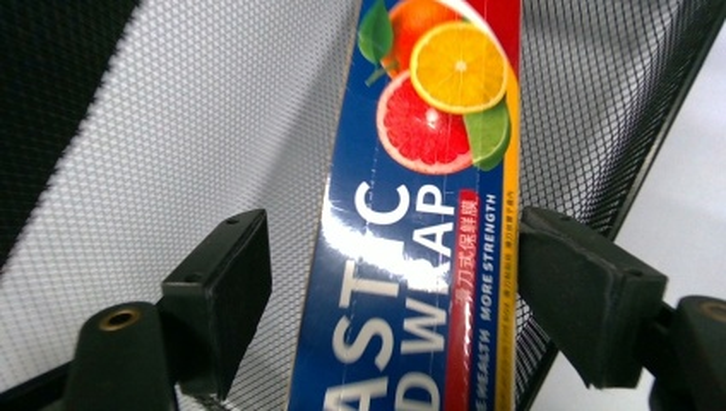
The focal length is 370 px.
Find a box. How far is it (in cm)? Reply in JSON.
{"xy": [434, 57], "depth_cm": 10.9}
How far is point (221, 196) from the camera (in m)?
0.237
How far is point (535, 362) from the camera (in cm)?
11.3
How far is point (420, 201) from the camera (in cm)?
9.7
